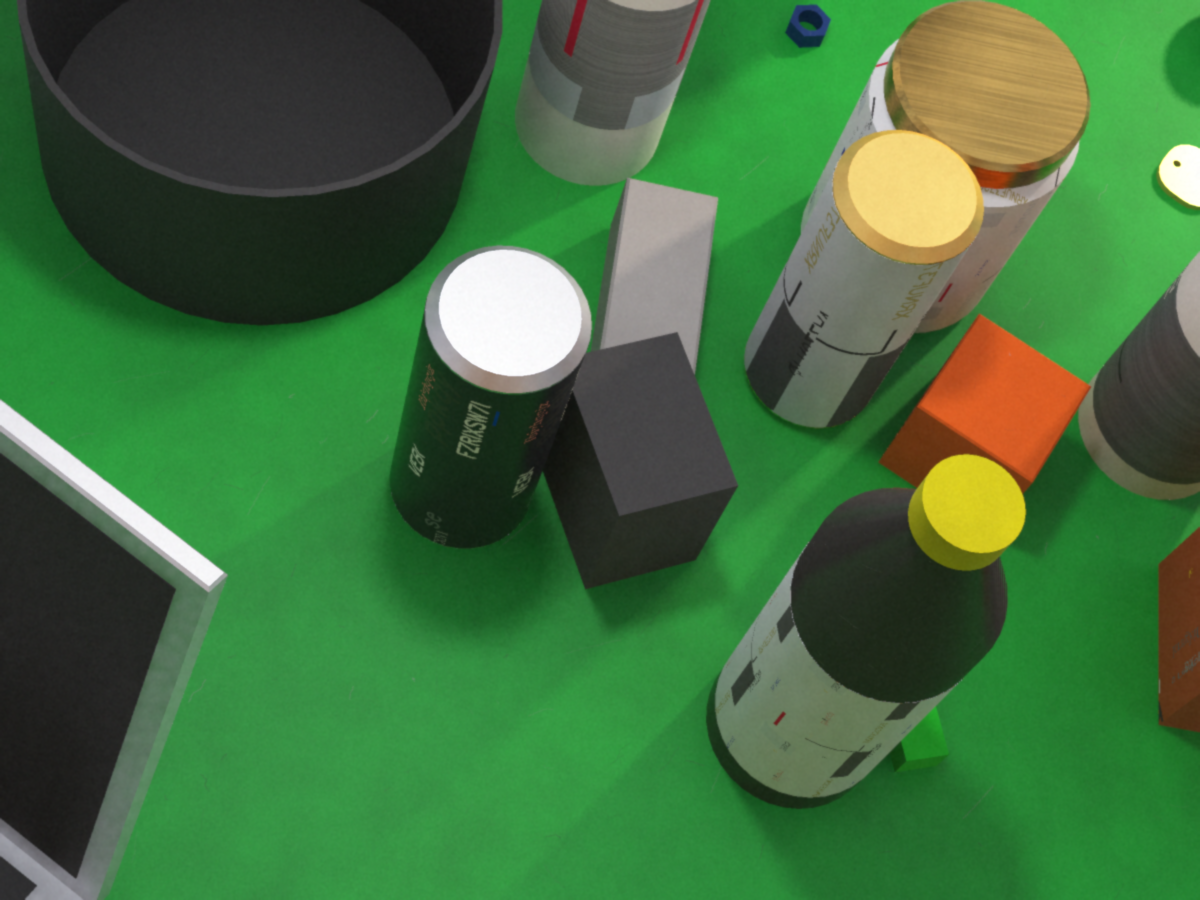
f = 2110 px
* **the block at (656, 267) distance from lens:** 0.792 m
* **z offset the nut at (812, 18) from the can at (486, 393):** 0.244 m
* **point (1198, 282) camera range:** 0.743 m
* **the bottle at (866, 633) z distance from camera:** 0.620 m
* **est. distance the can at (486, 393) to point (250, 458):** 0.149 m
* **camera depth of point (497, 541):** 0.768 m
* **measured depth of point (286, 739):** 0.727 m
